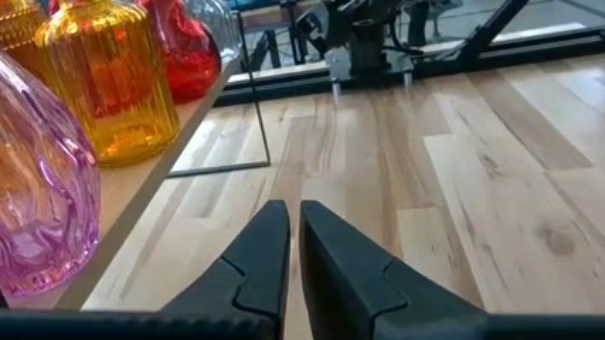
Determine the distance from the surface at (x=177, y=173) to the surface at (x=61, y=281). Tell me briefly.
16.3 in or so.
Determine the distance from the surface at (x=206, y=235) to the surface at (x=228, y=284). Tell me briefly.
15.0 in or so.
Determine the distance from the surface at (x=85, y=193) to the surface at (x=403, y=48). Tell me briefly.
25.0 in or so.
